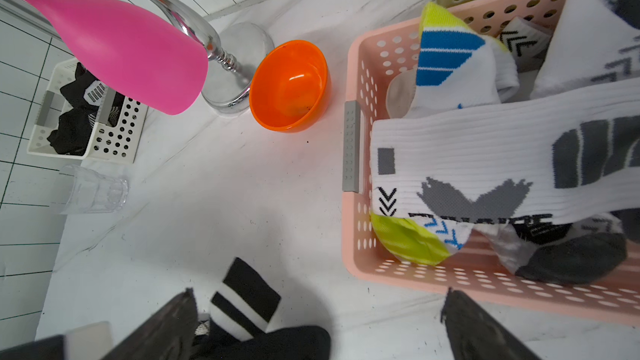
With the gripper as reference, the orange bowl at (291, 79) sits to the left.
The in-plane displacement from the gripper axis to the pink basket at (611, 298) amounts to 18.7 cm to the right and 5.7 cm down.
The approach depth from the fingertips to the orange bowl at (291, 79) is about 29.8 cm.
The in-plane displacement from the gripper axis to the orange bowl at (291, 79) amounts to 3.9 cm to the left and 2.6 cm up.
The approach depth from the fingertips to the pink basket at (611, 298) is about 4.8 cm.
